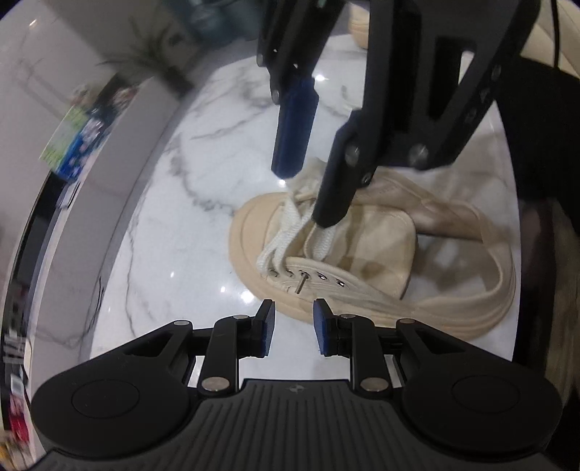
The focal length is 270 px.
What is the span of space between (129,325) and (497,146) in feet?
1.759

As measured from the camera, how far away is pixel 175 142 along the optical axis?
1.587ft

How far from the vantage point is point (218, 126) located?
0.433 metres

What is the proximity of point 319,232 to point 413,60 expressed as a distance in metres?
0.126

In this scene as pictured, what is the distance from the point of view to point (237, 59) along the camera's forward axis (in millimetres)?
1487

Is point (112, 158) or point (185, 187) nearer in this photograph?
point (185, 187)

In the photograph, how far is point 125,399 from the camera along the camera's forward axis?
4.3 centimetres

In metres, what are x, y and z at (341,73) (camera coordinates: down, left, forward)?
(-0.263, -0.072, 0.361)

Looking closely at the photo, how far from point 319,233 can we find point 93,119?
66.49 inches

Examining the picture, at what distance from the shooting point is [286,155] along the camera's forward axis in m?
0.137

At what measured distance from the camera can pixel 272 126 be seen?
1.207 ft

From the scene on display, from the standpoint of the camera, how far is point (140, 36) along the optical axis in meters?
1.154

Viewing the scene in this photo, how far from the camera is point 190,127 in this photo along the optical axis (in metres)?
0.480

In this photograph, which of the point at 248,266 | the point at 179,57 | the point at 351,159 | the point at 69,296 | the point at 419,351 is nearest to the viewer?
the point at 419,351

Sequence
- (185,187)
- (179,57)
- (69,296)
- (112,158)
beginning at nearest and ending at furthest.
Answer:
(185,187)
(69,296)
(112,158)
(179,57)

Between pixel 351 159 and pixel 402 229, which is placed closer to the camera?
pixel 351 159

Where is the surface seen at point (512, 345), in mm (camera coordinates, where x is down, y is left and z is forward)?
(85, -177, 155)

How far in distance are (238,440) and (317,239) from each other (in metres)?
0.144

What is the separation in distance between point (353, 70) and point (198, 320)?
1.366 ft

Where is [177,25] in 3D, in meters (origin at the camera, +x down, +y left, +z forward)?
(-1.763, 0.968, 1.526)

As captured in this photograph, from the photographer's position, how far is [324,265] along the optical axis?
155 mm

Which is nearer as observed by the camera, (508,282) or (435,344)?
(435,344)

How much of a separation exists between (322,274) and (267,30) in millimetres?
139
